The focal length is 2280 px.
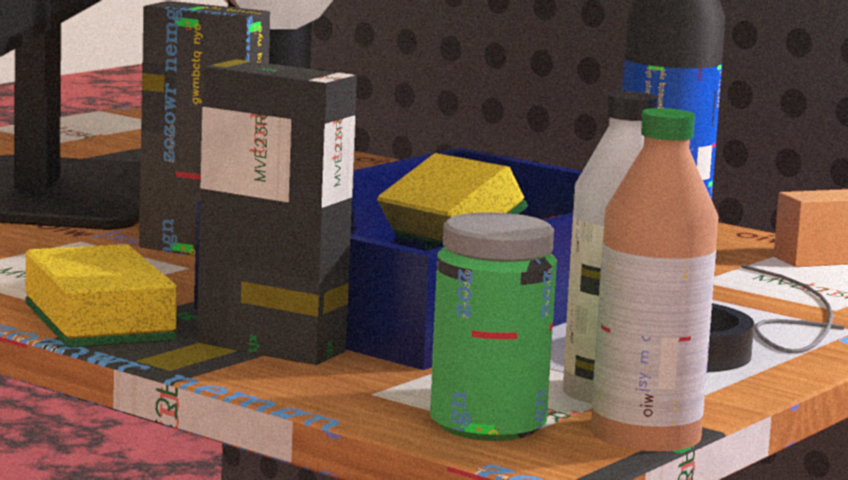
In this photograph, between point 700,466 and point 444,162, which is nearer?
point 700,466

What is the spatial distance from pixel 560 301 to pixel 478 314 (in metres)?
0.275

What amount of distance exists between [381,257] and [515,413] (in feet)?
0.616

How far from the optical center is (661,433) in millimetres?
1311

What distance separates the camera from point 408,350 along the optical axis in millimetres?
1454

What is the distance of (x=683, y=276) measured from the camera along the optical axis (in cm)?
129.1

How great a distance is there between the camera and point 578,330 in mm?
1393

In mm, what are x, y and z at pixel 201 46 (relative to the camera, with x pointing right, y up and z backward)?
(-164, 142, -1674)

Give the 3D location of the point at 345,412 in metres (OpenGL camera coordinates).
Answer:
(-0.047, -0.103, -1.357)

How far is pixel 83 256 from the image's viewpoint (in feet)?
5.051

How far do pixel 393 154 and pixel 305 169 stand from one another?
901 mm

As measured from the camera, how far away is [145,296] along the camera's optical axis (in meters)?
1.473

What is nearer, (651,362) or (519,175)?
(651,362)

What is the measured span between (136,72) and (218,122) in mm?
6262

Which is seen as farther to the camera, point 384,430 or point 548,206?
point 548,206

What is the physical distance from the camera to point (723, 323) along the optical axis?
5.034 feet

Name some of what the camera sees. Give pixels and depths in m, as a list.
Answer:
- bottle (655, 295): 1.292 m

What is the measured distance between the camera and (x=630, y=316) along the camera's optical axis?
129.9 centimetres
